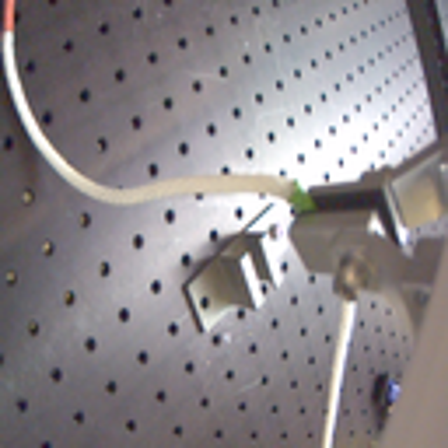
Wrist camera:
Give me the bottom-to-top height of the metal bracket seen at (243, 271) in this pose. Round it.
~3 centimetres

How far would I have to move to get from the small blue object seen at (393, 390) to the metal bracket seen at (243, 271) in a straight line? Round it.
~25 centimetres

